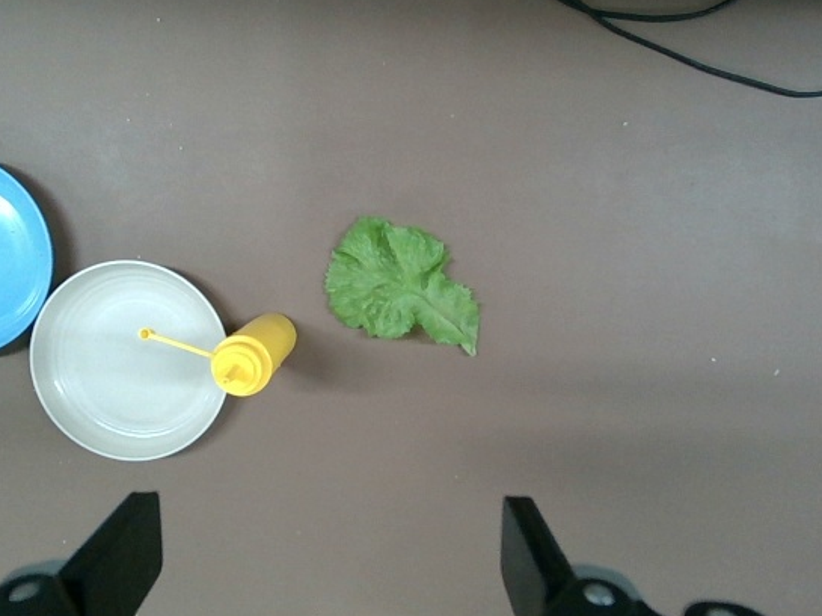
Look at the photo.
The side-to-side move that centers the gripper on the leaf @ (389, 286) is 2.9 cm to the right.
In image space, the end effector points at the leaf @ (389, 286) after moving up.
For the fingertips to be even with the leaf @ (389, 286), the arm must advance 40.5 cm.
